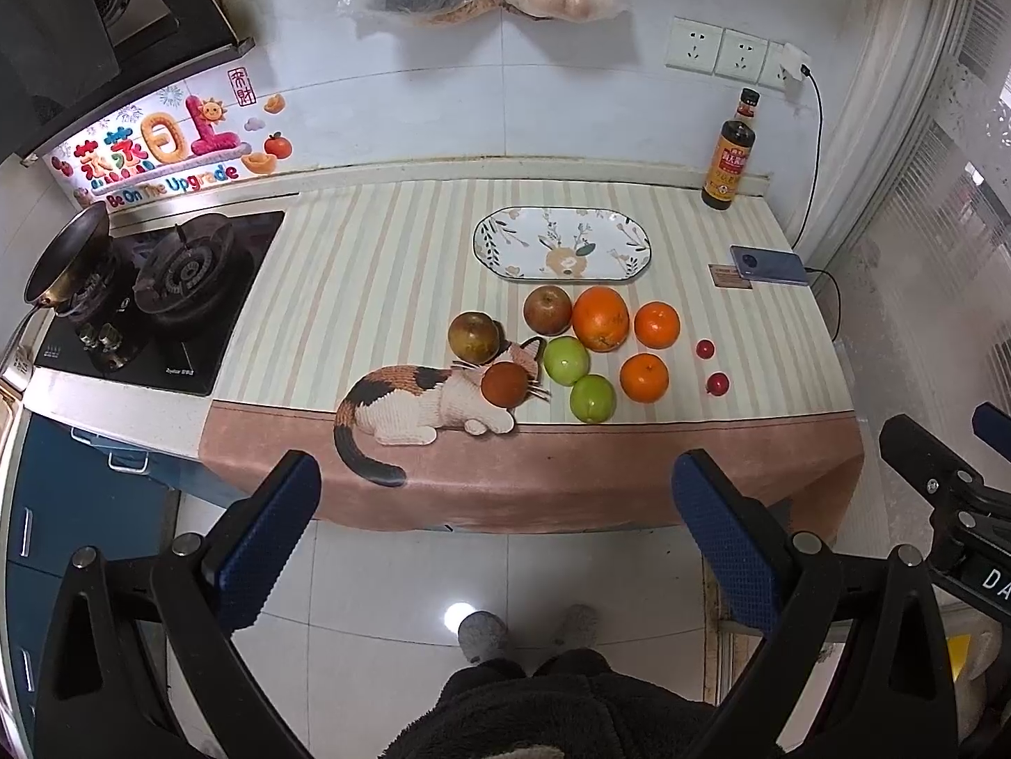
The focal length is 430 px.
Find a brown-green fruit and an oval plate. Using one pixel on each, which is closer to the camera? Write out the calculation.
Brown-green fruit: pixel (473, 336), depth ~ 52.7 cm
Oval plate: pixel (562, 242), depth ~ 67.4 cm
Compare the depths: 52.7 < 67.4
Answer: brown-green fruit
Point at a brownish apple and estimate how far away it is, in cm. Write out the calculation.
Position in the image: (548, 310)
Edges: (522, 310), (572, 310)
Span in pixels = 572 - 522 = 50 px
Physical span ~ 6.4 cm
Distance = focal length * physical span / span in pixels = 430 * 6.4 / 50 = 55.0 cm
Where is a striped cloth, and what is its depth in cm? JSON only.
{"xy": [367, 286], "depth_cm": 64.5}
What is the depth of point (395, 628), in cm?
98.1
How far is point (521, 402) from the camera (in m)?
0.530
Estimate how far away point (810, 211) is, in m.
0.637
